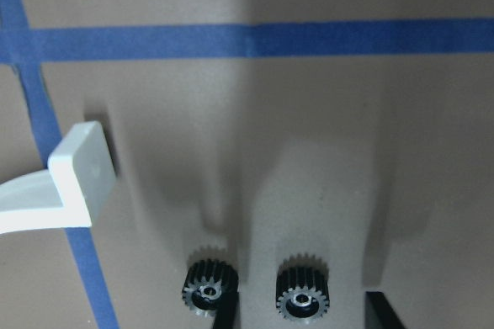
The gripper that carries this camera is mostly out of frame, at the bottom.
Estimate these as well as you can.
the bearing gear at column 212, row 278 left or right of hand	Left
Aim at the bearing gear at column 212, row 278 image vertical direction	Up
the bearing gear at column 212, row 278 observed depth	15 cm
